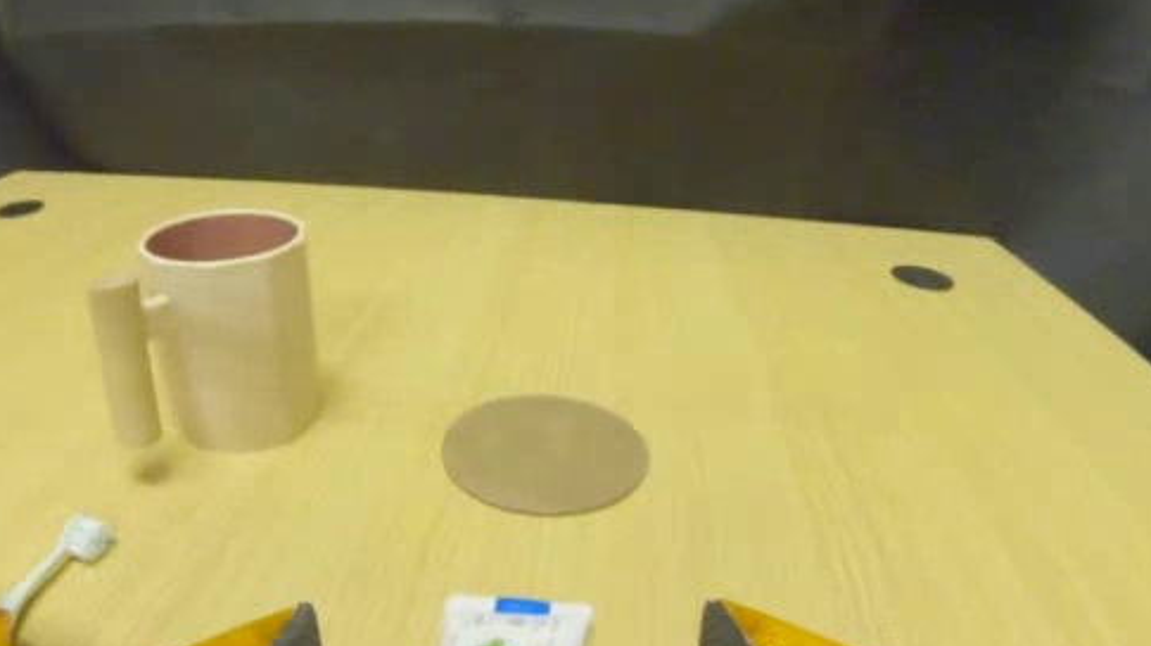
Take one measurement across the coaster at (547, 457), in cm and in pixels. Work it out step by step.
Actual size: about 9.2 cm
Edge pixels: (442, 456), (649, 456)
Apparent size = 649 - 442 = 207 px
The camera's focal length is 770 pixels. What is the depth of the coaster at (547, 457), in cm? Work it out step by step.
Depth = focal length * actual size / apparent size = 770 * 9.2 / 207 = 34.2 cm
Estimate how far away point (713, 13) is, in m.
0.634
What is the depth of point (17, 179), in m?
0.766
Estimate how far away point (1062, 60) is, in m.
0.567
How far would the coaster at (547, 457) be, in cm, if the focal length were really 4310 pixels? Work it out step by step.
Depth = focal length * actual size / apparent size = 4310 * 9.2 / 207 = 191.6 cm
